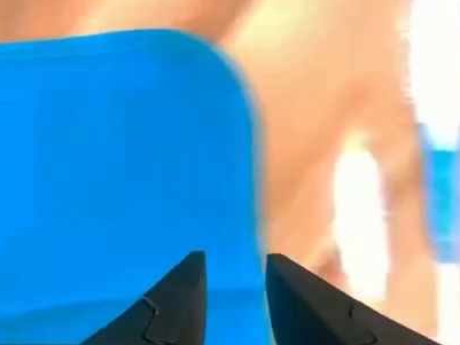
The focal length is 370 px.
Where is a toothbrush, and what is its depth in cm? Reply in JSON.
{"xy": [360, 226], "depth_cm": 15.5}
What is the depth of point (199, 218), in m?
0.148
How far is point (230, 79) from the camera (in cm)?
13.9
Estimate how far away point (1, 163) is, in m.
0.136
